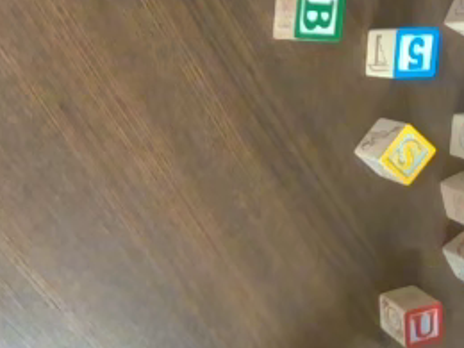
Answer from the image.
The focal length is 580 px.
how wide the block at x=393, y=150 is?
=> 4.0 centimetres
